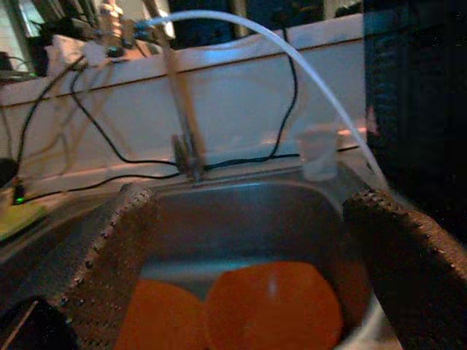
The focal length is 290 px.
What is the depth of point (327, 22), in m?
0.488
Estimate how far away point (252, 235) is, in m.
0.525
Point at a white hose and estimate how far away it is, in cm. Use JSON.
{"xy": [268, 33], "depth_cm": 28.5}
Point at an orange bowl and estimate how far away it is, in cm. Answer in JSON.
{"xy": [276, 305], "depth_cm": 43.6}
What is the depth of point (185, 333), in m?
0.421
